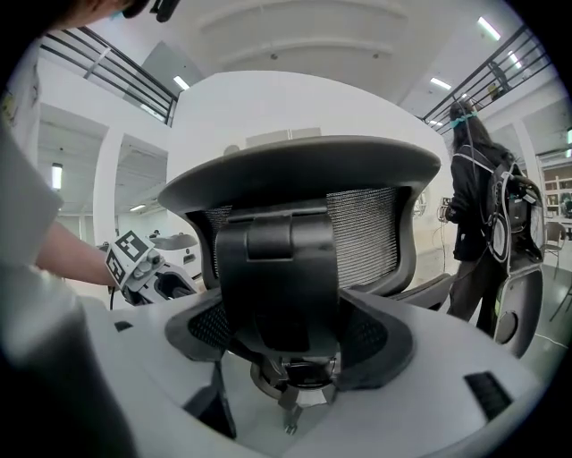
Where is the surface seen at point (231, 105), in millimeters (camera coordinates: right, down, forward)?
(-715, -1524, 1305)

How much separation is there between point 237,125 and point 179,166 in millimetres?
961

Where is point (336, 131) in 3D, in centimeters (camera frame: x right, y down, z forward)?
(50.9, -96.2, 119.0)

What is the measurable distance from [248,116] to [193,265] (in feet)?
5.587

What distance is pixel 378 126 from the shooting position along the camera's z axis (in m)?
1.122

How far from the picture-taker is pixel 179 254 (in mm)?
976

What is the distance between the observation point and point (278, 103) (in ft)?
4.048

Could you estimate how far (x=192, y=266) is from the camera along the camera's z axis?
1.093 meters

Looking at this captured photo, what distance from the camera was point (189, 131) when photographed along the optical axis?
1410mm

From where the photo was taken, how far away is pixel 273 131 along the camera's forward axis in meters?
1.095

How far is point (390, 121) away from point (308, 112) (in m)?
0.958

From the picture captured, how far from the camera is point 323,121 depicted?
1.195 metres

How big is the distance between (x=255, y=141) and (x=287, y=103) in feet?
2.171

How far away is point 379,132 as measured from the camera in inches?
44.45

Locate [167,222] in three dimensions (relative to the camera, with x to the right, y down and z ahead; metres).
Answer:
(-1.661, -0.035, 1.511)

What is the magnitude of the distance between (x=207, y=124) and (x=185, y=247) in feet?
5.034

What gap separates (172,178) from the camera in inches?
57.98
